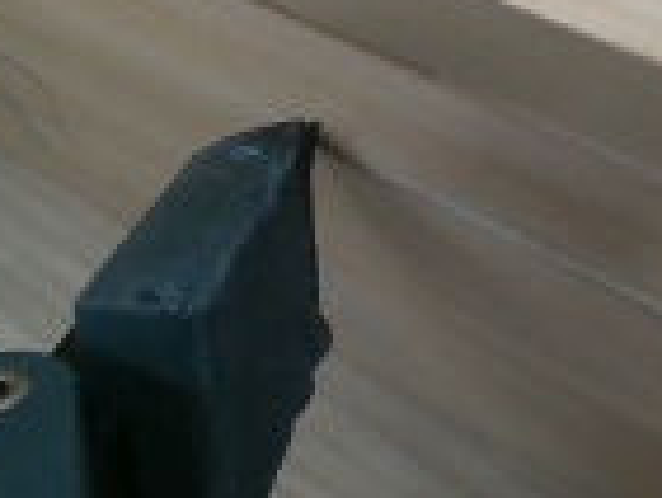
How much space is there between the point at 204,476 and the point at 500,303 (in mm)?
33

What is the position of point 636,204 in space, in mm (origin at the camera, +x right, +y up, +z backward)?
(24, 3, -78)

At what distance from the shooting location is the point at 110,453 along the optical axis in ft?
0.237

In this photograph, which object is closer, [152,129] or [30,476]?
[30,476]

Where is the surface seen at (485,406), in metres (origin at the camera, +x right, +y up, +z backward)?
(0.022, -0.021, -0.142)

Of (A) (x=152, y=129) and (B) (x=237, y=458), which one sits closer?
(B) (x=237, y=458)

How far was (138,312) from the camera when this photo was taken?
0.228 feet

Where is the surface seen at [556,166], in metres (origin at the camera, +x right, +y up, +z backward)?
(0.018, 0.007, -0.081)

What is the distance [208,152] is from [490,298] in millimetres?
28

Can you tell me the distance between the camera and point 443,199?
0.280 ft

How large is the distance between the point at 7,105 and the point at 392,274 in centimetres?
10.3

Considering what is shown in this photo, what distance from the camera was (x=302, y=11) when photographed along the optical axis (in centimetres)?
8.0

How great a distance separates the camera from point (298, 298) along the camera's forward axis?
0.088 metres

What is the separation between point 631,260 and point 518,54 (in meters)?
0.019

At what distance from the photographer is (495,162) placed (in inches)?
3.27

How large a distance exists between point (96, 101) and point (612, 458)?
84 mm

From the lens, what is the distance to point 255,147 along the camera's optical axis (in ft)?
0.298

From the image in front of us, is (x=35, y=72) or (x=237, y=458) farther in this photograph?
(x=35, y=72)

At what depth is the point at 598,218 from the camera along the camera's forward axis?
7.8cm

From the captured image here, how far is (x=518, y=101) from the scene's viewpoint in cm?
7.0

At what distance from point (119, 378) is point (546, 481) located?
98 mm
